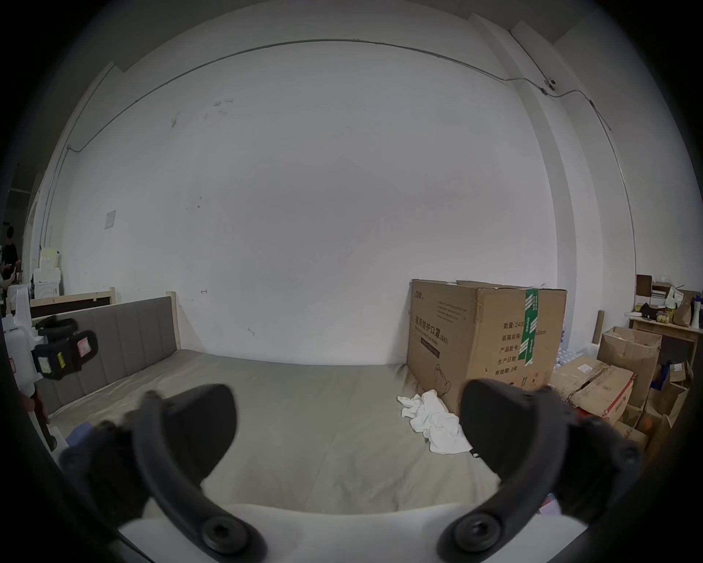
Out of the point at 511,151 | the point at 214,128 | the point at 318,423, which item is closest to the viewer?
the point at 318,423

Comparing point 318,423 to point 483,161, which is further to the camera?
point 483,161

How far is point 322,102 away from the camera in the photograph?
107.7 cm

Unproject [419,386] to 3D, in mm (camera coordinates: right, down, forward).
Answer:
(320, 494, 878)

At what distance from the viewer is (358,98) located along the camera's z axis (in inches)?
42.74

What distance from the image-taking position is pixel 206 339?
110.9 centimetres

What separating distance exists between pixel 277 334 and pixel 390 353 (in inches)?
26.23

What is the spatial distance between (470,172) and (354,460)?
1.632m

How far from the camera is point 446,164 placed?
113.1 cm

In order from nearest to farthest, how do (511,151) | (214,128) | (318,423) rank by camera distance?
(318,423), (214,128), (511,151)

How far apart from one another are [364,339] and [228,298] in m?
0.848

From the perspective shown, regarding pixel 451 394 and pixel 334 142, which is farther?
pixel 334 142

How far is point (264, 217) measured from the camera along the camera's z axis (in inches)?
43.33

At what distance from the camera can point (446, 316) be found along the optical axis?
28.60 inches

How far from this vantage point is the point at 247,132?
106.4cm

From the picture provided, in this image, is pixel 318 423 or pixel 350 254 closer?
pixel 318 423

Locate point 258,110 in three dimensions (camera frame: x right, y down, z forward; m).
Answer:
(-0.668, -1.228, 1.057)

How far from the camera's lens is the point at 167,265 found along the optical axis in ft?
3.521

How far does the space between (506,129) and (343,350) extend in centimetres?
218.2

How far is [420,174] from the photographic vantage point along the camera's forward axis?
112.8 centimetres

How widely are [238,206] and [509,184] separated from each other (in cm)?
188.1

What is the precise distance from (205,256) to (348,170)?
1020 millimetres

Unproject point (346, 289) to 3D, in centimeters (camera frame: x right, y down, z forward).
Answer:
(-2.6, 3.7, 114.0)
